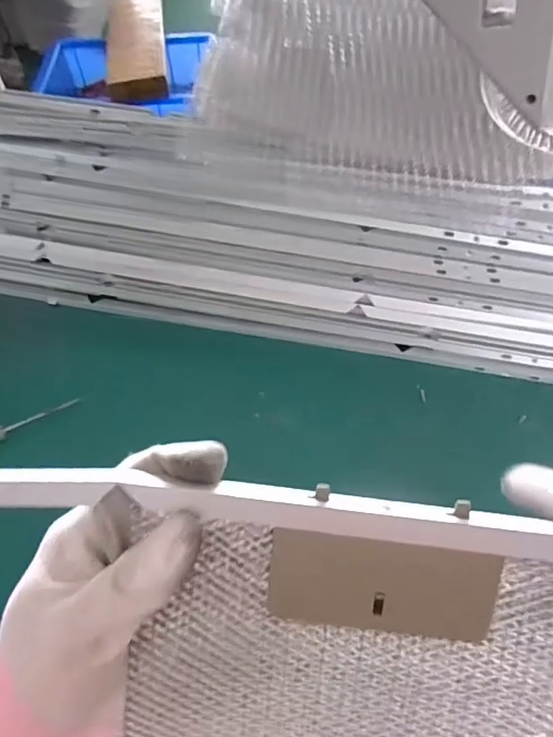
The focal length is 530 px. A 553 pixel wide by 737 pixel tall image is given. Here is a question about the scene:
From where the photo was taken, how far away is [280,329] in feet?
1.787

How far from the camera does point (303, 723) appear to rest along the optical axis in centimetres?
21.7

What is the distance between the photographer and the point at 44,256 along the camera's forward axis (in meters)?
0.567

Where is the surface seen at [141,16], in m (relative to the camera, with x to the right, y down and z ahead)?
(-0.195, -0.510, 0.765)

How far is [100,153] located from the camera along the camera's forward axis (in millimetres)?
545

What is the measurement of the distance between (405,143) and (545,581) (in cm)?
41.8

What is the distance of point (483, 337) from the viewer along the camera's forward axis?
51.7 cm

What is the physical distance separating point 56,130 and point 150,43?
275mm

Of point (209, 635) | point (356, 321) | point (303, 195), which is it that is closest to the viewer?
point (209, 635)

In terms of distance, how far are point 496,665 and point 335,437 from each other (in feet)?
0.998

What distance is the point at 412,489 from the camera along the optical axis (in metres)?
0.485

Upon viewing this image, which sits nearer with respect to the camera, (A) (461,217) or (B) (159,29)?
(A) (461,217)

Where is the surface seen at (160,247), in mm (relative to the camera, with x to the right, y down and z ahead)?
(-120, -127, 550)

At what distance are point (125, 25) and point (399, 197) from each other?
534 millimetres

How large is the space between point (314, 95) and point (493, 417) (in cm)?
34.5

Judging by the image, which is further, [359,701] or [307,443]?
[307,443]

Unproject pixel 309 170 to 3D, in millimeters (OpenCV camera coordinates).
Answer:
(30, -180, 477)

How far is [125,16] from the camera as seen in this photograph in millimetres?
765

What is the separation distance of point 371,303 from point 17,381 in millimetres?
378

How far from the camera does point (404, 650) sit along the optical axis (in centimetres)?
20.7

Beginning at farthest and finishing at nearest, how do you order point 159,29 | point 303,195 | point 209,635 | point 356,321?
point 159,29 > point 356,321 > point 303,195 > point 209,635

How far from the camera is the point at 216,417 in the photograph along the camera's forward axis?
0.520 metres
